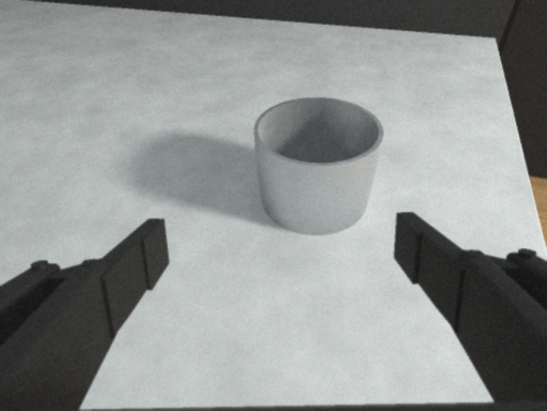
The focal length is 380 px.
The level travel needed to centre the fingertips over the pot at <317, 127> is 21cm.
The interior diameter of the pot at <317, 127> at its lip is 11cm.
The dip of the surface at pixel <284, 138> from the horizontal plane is 89 deg.
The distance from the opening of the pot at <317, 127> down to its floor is 8cm.
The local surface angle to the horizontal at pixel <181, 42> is 0 deg.
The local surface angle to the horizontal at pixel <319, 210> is 88 deg.
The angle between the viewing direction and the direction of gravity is 47 deg.
